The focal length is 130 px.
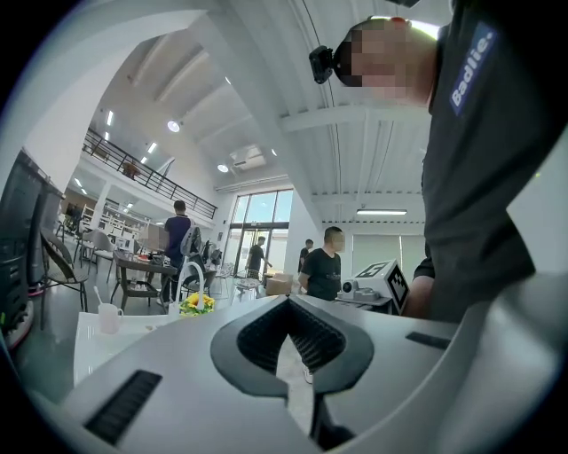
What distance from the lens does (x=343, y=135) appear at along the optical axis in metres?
1.499

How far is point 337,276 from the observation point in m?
1.221

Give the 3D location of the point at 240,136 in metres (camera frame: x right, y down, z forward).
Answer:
(-1.799, -3.657, 4.603)

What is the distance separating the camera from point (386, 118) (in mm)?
1004

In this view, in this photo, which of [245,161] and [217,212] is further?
[217,212]

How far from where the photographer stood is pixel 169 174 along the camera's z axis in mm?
4475

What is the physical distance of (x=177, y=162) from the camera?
4.738 metres

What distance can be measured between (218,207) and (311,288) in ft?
23.738

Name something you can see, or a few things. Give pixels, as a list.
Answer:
- bench (90, 345)

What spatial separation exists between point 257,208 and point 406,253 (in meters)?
6.307

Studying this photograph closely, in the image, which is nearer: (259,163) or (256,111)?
(256,111)

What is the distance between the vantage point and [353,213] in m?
3.654

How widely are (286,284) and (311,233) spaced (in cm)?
200.2

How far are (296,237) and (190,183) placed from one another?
18.258ft

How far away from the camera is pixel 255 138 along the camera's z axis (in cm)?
466.7

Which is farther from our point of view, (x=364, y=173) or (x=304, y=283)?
(x=364, y=173)

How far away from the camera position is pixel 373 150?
1.588 metres

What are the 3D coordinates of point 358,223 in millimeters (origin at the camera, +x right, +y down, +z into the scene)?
(2535, -121, 4270)
